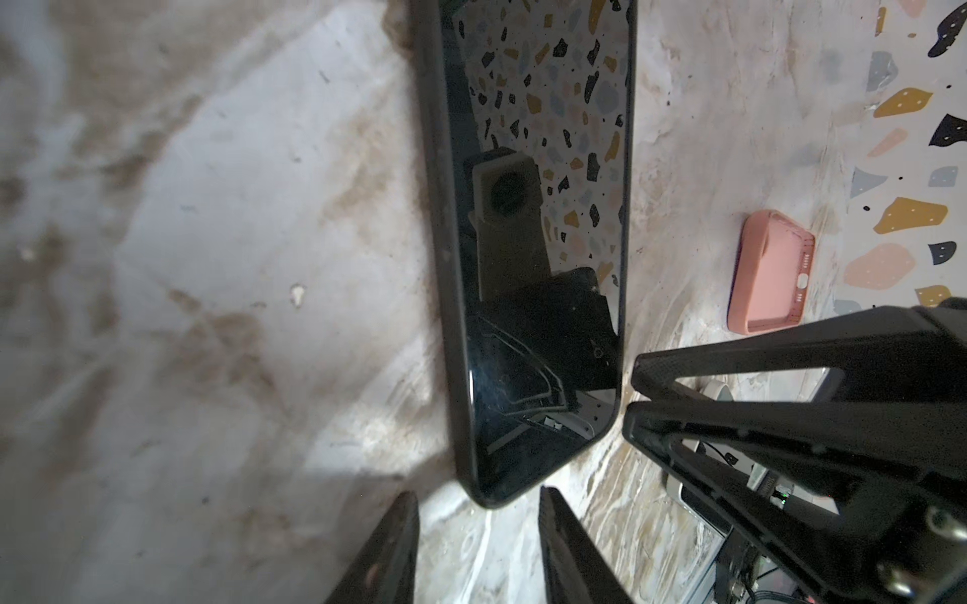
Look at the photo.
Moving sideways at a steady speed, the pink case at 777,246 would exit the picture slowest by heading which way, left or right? left
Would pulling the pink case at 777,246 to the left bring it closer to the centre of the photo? yes
